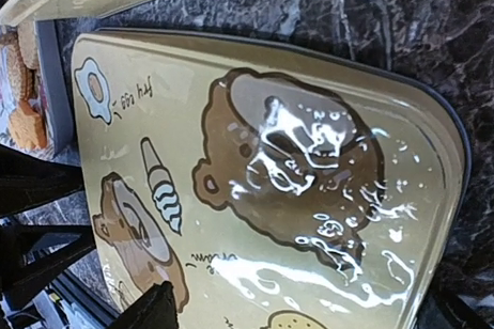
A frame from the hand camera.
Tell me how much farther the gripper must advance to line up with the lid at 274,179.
21 millimeters
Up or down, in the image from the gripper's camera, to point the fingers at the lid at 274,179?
up
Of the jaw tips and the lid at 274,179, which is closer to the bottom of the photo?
the jaw tips
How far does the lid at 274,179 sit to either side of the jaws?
6 millimeters left
